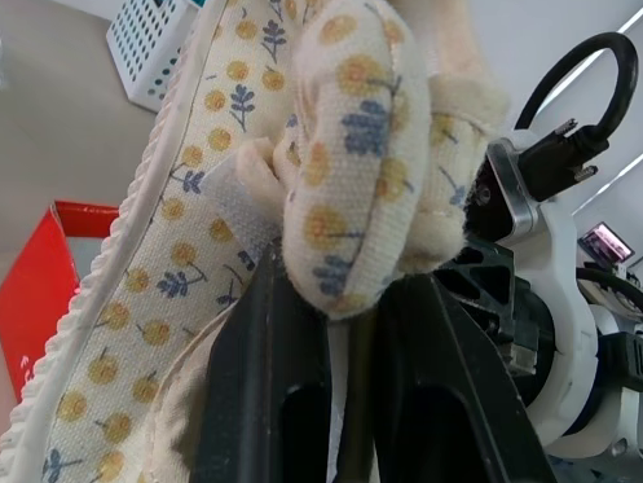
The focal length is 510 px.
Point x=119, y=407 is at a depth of ninety-five millimetres.
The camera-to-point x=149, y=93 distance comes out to five hundred sixteen millimetres.
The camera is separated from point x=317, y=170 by sixty millimetres.
